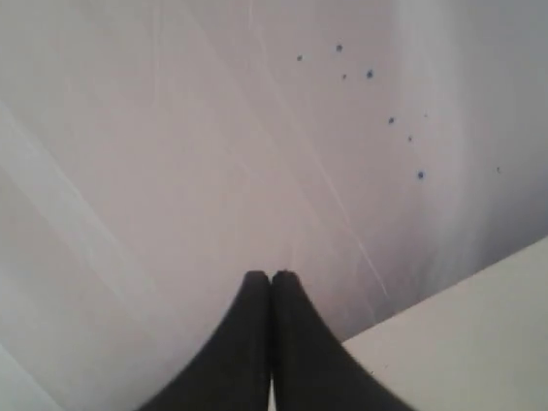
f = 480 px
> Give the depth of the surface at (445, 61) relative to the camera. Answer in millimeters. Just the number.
659
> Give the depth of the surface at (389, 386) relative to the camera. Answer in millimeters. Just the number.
659
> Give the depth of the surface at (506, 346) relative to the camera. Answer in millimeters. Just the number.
630
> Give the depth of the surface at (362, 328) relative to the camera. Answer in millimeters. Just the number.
821
